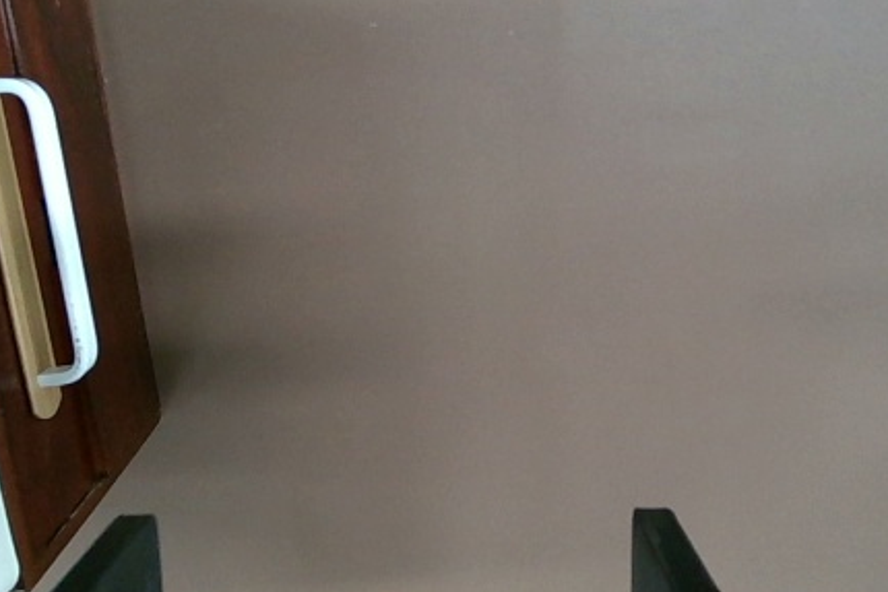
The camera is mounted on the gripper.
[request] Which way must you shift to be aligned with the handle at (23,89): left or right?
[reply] left
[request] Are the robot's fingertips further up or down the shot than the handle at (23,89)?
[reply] down
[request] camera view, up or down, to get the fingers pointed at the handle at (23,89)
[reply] up
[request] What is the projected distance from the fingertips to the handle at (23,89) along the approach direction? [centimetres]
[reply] 27.2
